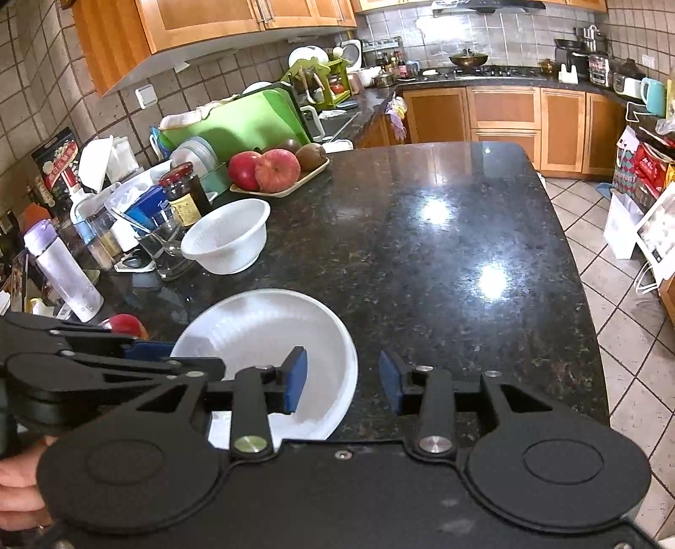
Query: Distance of pixel <394, 193> from the lens? Round it.
Result: Pixel <394, 193> has a depth from the camera of 0.45 meters.
Query: Estimate the distance between the camera and pixel <109, 265>. Round it.
Result: Pixel <109, 265> appears at a camera distance of 0.53 meters.
Query: Out of pixel <559, 229> and pixel <352, 41>, which is closer in?
Result: Checking pixel <559, 229> against pixel <352, 41>, the one with less depth is pixel <559, 229>.
Query: Which sits further from the lens, pixel <454, 164> or pixel <597, 292>?
Result: Comparing how far pixel <597, 292> and pixel <454, 164> are from the camera, the farther is pixel <597, 292>.
